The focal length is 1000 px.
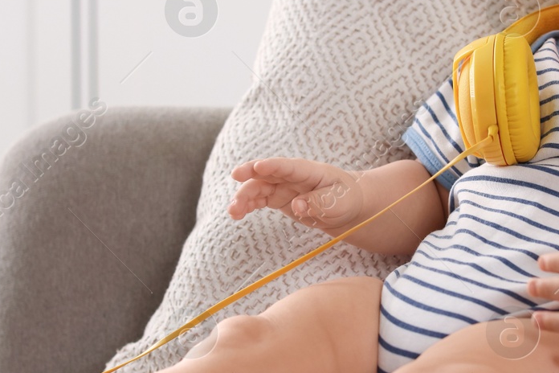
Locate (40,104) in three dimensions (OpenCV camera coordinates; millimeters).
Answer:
(-376, -131, 1614)

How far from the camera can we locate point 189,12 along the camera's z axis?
1.62 metres

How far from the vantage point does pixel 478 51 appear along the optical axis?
28.6 inches

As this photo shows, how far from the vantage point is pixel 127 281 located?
38.7 inches

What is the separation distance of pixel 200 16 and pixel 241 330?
102 cm

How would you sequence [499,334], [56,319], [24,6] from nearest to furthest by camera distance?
[499,334] < [56,319] < [24,6]

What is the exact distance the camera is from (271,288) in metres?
0.85

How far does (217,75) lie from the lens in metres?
1.65

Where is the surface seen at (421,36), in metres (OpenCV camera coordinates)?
(0.13, -0.14, 0.90)

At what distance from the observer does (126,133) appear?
102cm

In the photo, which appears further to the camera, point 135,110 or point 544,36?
point 135,110

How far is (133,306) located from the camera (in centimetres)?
98

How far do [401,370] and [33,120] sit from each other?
1112mm

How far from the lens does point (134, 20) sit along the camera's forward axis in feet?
5.34

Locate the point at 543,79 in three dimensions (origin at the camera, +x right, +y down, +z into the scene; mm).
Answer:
(214, -87, 797)

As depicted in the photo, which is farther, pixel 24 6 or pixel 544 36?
pixel 24 6

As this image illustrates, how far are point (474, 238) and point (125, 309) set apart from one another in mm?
384

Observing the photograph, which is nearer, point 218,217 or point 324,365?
point 324,365

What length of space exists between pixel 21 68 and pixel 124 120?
639 millimetres

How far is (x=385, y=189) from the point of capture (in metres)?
0.83

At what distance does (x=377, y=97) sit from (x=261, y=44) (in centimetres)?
15

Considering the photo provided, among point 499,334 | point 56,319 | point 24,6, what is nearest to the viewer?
point 499,334

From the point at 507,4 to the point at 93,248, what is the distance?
456 millimetres
